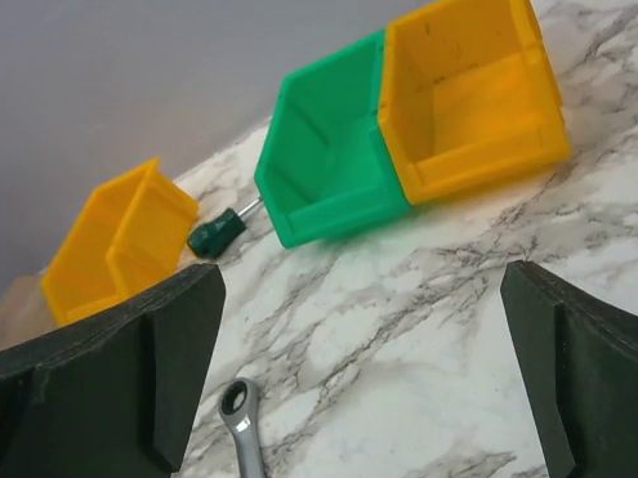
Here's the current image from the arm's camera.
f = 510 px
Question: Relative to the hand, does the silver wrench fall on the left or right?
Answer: left

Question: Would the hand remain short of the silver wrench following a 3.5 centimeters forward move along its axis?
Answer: yes

